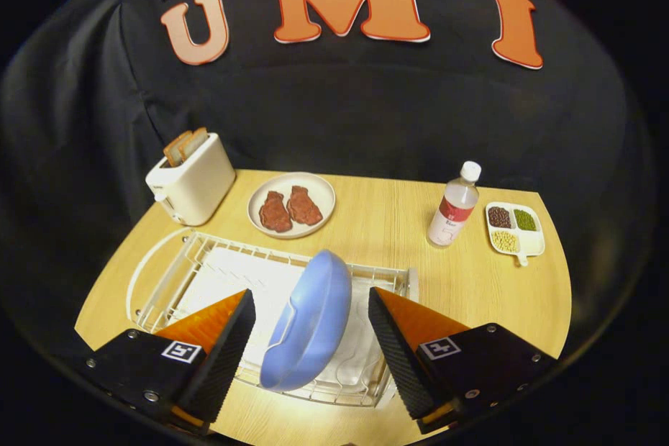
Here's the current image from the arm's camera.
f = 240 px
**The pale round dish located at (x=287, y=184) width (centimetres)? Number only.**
19.4

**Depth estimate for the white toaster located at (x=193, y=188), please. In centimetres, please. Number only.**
46.0

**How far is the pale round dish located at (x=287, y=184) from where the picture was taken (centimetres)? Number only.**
57.5

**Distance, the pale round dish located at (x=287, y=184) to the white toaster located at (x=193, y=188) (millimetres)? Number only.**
226

